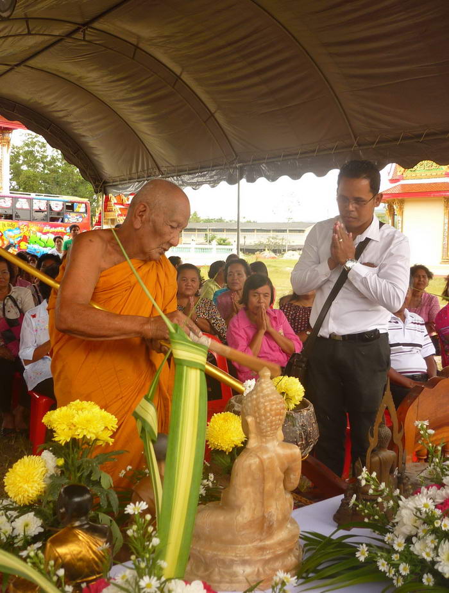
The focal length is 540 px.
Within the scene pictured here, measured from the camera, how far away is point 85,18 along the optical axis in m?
4.49

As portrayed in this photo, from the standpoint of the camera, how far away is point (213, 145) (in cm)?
603

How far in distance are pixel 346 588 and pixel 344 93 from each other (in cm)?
416

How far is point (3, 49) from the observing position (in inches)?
193

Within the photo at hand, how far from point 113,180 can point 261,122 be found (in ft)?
10.1

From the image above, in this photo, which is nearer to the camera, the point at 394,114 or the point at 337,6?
the point at 337,6

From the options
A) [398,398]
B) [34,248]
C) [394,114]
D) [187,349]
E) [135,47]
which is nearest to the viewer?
[187,349]

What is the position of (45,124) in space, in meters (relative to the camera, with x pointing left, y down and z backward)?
(2.34, -2.24, -7.03)

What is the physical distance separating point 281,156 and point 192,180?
1.51 meters

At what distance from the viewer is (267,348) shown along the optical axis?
3539 mm

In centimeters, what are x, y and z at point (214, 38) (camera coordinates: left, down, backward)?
(8, -210, -438)

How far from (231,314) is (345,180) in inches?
99.4

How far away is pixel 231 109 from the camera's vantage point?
17.7 feet

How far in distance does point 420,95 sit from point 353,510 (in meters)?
3.58

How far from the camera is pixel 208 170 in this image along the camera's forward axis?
635 cm

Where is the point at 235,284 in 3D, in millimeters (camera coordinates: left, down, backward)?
(-100, -106, -4809)

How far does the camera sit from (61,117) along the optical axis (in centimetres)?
688

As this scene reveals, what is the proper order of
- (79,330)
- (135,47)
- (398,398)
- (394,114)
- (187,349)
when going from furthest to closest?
(135,47) → (394,114) → (398,398) → (79,330) → (187,349)

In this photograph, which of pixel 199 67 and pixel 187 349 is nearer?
pixel 187 349

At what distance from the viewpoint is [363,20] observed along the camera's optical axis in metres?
3.52

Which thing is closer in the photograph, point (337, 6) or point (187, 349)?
point (187, 349)

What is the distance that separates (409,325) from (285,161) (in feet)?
8.37

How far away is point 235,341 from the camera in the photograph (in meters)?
3.51
